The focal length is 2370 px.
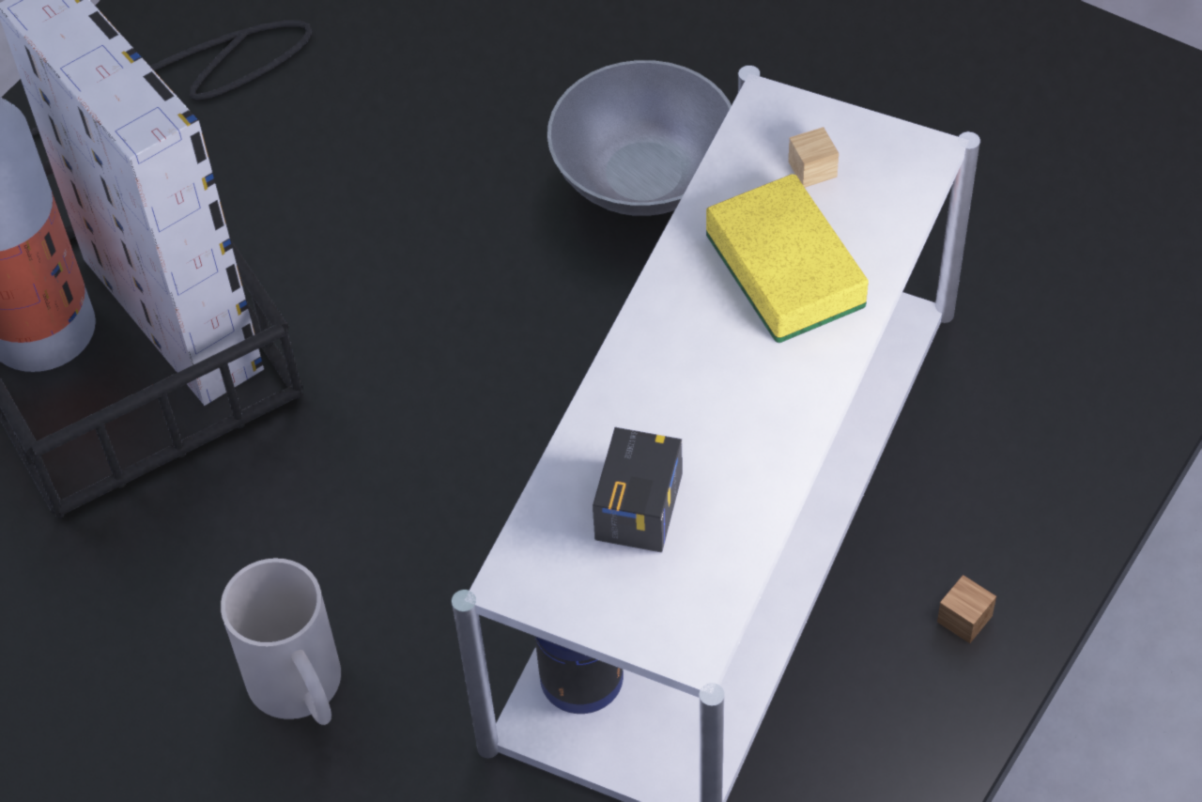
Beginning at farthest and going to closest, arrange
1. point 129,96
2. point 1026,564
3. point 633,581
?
1. point 1026,564
2. point 129,96
3. point 633,581

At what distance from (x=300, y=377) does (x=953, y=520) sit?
1.730 feet

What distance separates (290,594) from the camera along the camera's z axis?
1705mm

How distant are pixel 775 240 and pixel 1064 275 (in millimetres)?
378

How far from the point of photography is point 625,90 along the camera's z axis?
200.9 centimetres

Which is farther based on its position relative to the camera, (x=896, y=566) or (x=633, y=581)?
(x=896, y=566)

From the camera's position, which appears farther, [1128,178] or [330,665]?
[1128,178]

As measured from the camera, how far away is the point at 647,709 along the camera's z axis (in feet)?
5.585

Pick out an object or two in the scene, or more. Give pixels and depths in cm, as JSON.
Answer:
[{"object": "bowl", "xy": [636, 134], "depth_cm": 201.6}, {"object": "block", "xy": [813, 157], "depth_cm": 169.0}]

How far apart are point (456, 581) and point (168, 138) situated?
1.298ft

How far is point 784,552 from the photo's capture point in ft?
5.813

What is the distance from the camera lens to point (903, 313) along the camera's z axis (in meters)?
1.893

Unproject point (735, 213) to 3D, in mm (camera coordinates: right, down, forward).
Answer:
(94, -131, 1659)

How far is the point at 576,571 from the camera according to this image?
60.43 inches

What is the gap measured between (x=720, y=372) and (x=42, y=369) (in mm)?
600

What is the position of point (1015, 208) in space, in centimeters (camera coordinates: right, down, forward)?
(34.3, -15.9, 196.4)

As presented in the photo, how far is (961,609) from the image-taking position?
172.0 centimetres

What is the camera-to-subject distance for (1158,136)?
6.570ft
